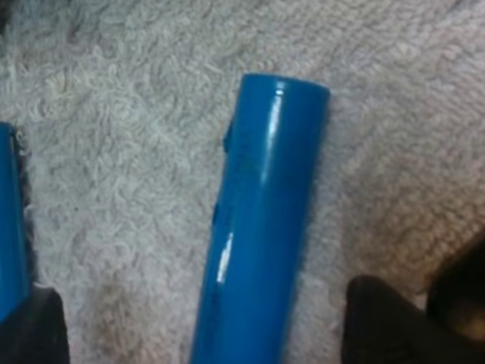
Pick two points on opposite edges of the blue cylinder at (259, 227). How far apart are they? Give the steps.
True size ~ 1.8 cm
Edge pixels: (213, 219), (301, 235)
Size in pixels = sqrt((301 - 213)**2 + (235 - 219)**2) = 89 px
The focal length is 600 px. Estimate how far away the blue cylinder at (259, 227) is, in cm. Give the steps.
Distance = focal length * true size / size in pixels = 600 * 1.8 / 89 = 12.1 cm
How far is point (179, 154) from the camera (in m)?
0.139
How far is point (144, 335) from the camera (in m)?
0.140
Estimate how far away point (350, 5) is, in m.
0.125
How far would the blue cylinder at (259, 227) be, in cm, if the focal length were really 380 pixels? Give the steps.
Distance = focal length * true size / size in pixels = 380 * 1.8 / 89 = 7.7 cm
